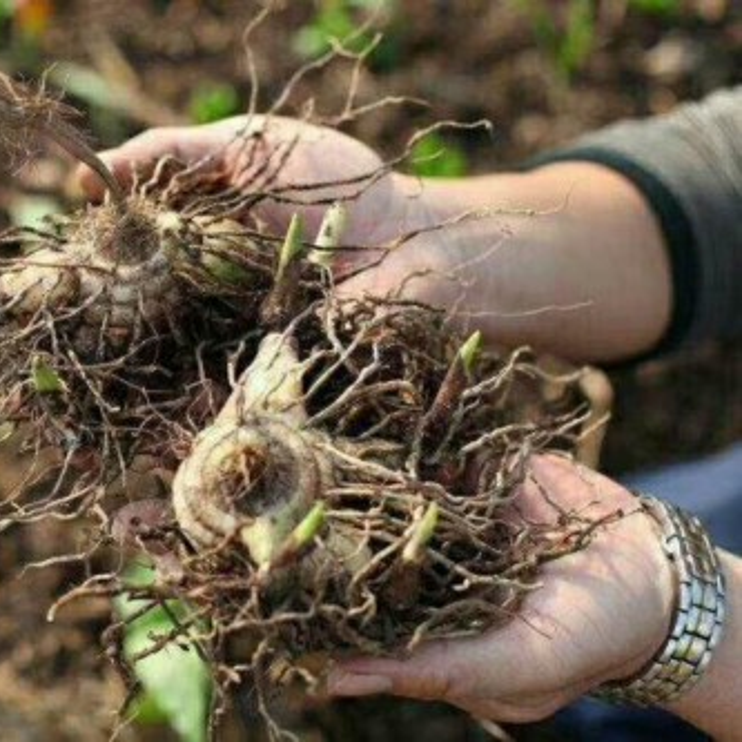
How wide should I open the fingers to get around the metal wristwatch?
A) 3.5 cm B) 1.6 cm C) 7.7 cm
B

